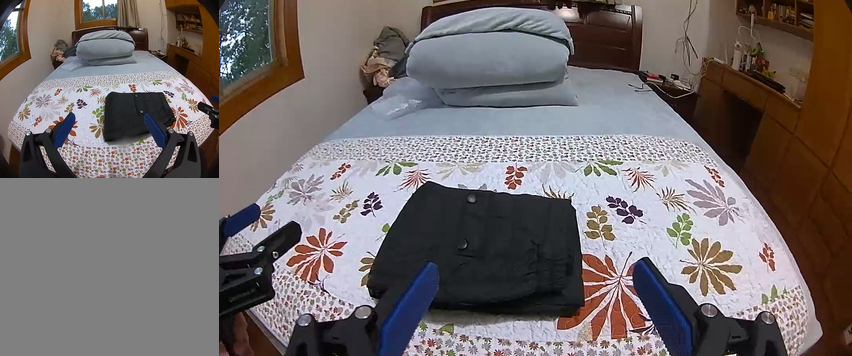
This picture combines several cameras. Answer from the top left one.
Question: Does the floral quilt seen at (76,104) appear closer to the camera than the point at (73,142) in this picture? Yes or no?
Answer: no

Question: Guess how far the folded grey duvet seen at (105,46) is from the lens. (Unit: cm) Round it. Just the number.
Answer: 87

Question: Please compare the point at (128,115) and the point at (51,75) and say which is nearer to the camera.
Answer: point at (128,115)

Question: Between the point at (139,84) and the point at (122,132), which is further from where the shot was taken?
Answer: point at (139,84)

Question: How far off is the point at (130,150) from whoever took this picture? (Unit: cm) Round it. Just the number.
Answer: 25

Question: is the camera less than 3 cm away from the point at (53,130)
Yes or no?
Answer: no

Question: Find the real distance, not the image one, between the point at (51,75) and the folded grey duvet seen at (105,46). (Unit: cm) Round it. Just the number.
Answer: 77

